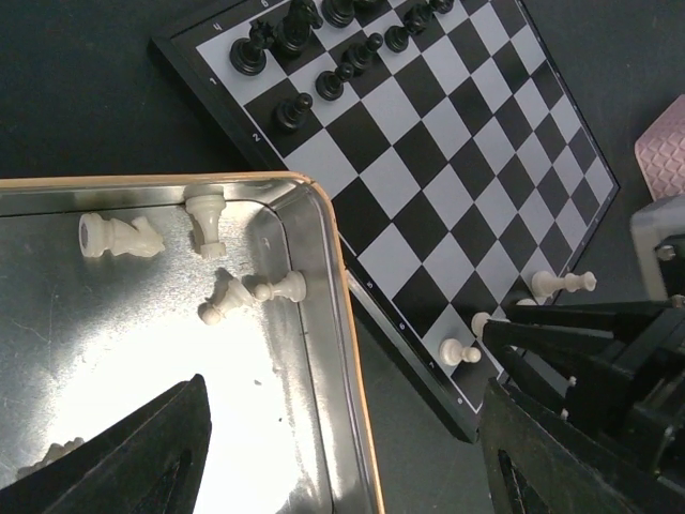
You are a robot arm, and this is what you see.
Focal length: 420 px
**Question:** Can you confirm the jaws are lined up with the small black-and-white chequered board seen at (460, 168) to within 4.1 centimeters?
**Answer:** No

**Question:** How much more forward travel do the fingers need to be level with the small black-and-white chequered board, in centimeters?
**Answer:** That'd be 20.2 centimeters.

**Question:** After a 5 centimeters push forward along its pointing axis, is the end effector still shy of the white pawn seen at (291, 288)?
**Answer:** Yes

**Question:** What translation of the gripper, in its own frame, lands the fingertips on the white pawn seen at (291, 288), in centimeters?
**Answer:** Move 2.8 centimeters left, 3.0 centimeters down and 10.6 centimeters forward.

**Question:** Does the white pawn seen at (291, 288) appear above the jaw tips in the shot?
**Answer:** Yes.

